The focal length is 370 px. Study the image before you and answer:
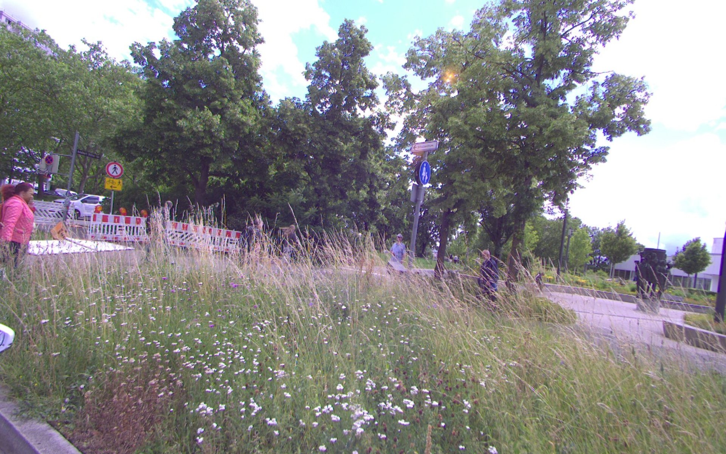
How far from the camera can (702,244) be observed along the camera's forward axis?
3073cm

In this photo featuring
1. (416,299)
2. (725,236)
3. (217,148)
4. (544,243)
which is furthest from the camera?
(544,243)

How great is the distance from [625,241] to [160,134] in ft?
111

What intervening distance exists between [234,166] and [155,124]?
139 inches

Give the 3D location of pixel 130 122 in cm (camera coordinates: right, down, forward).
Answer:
(-979, -460, 1558)

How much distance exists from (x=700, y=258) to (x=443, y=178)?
31.5m

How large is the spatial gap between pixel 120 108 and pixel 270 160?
315 inches

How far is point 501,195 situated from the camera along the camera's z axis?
14.5 metres

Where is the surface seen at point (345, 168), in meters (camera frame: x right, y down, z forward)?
(-0.92, -3.26, 18.27)

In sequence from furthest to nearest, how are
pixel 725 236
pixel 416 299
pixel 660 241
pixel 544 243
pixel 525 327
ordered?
pixel 544 243, pixel 660 241, pixel 725 236, pixel 525 327, pixel 416 299

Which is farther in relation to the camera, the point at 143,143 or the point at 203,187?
the point at 203,187

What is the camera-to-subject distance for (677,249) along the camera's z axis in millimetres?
32439

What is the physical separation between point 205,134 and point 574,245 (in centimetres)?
4092

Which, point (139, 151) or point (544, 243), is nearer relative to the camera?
point (139, 151)

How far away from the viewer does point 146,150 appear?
15.9m

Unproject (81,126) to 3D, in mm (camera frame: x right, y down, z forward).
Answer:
(-23859, -9016, 31499)

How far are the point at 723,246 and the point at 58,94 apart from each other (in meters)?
40.8

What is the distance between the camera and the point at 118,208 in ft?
61.4

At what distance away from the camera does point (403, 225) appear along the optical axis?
41.6 meters

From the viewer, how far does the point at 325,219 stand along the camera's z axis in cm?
1847

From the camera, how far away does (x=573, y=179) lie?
1299 cm

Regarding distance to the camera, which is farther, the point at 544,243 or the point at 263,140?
the point at 544,243

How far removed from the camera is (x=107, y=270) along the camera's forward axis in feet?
15.9
